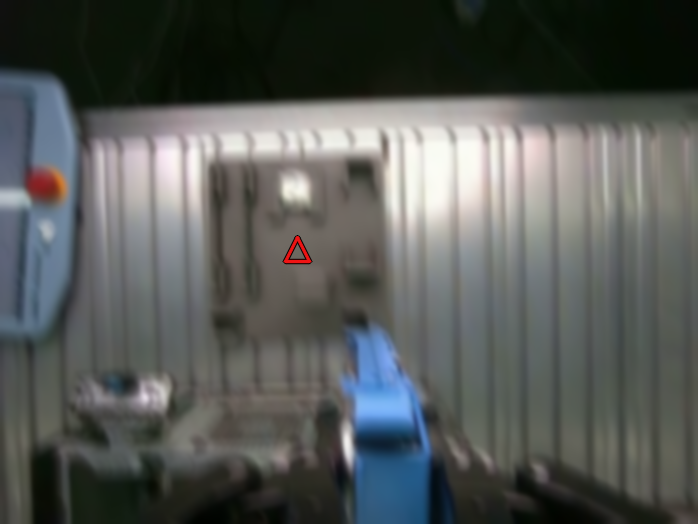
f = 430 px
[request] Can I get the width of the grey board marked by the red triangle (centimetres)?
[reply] 20.4
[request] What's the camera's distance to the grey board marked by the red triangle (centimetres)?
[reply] 50.6
